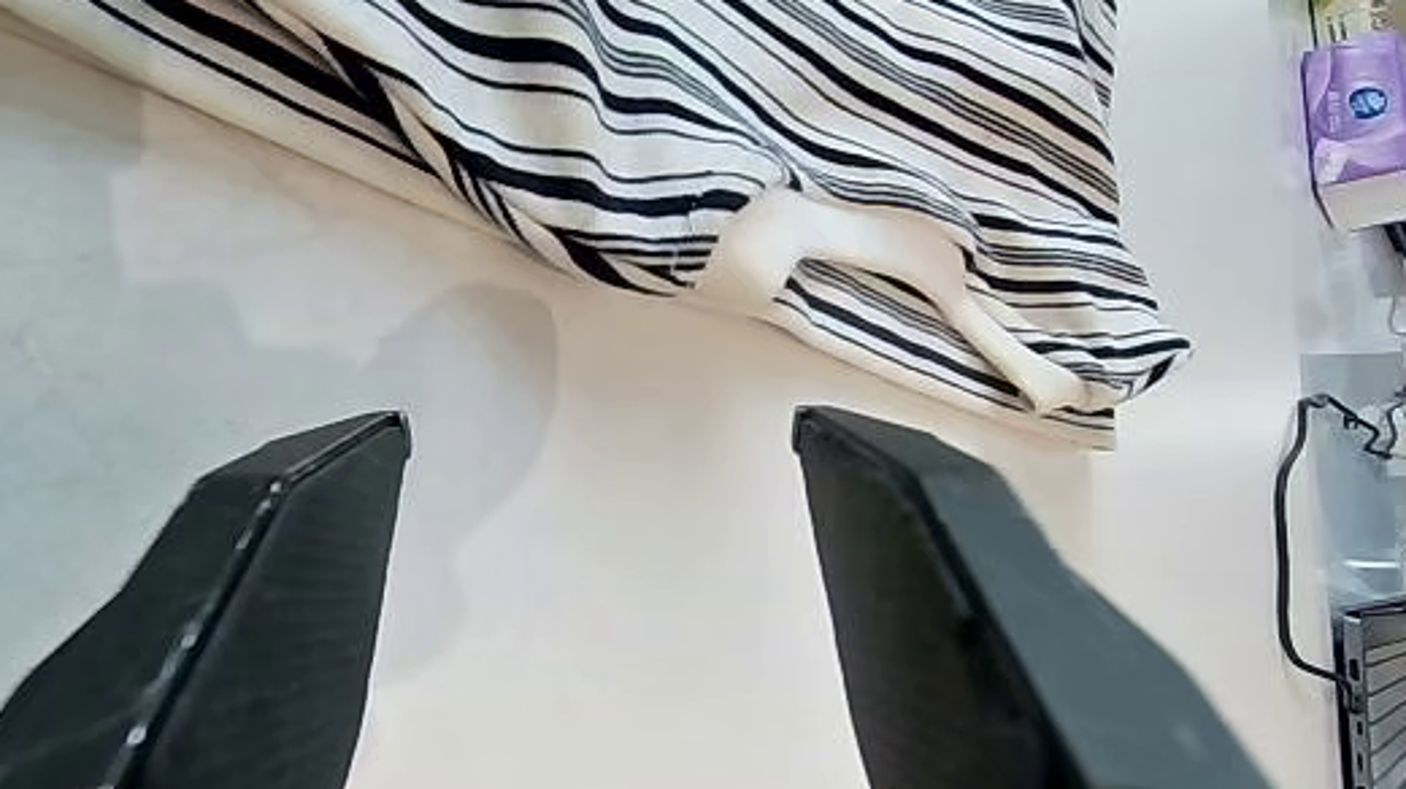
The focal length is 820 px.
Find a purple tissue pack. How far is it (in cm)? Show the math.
Location: (1369, 114)
Edges: (1362, 37), (1380, 222)
Apparent span = √((1380 − 1362)² + (222 − 37)²) = 186 px
True span ≈ 14.4 cm
Distance from the camera = focal length × true span / apparent span = 820 × 14.4 / 186 = 63.5 cm
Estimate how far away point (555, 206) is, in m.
0.140
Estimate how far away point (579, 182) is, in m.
0.143
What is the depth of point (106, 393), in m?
0.107
